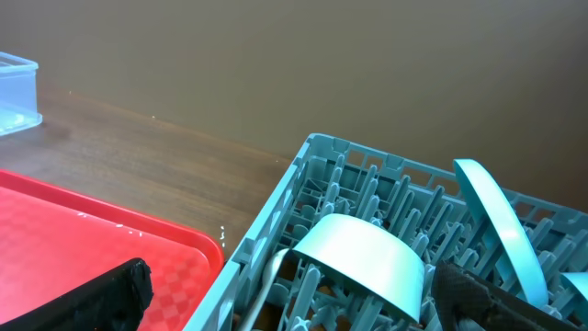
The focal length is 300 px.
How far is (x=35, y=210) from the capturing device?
0.338 meters

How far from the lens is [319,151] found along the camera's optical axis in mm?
499

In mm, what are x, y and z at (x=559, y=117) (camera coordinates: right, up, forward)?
(453, 80, 499)

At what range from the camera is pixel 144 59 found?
0.624 metres

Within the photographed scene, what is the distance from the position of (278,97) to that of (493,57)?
0.376m

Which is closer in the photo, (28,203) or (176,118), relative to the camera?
(28,203)

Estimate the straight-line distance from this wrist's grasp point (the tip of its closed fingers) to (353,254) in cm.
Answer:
13.7

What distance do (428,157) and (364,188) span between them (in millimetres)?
199

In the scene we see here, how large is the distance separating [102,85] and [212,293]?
0.668 metres

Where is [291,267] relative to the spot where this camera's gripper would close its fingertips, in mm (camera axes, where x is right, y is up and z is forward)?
(1, -84, 251)

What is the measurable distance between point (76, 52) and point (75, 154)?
0.327 m

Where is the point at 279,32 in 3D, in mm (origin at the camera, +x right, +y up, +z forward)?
(-21, 243, 547)

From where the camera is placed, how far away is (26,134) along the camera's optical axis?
48.4 cm

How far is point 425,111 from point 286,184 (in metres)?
0.351

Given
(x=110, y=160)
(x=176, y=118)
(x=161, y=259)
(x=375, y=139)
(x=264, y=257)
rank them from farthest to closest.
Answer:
(x=176, y=118) > (x=375, y=139) > (x=110, y=160) > (x=161, y=259) > (x=264, y=257)

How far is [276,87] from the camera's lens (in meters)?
0.587

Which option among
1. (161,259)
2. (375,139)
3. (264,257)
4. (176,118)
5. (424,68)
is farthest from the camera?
(176,118)

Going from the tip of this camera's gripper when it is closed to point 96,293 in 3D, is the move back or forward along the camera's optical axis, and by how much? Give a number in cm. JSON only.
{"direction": "back", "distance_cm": 2.5}

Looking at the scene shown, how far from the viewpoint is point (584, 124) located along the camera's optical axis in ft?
1.625

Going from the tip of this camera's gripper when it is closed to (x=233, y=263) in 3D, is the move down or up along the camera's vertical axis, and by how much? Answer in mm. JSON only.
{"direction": "down", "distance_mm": 35}

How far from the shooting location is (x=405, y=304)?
210mm

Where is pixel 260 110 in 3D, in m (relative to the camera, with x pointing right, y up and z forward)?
(-0.063, 0.110, 0.611)

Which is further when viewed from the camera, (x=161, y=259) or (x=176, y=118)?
(x=176, y=118)

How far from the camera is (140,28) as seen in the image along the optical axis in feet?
1.970

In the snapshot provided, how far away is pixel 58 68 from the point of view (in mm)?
678

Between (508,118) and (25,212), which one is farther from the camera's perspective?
(508,118)

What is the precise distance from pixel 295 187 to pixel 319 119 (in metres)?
0.227
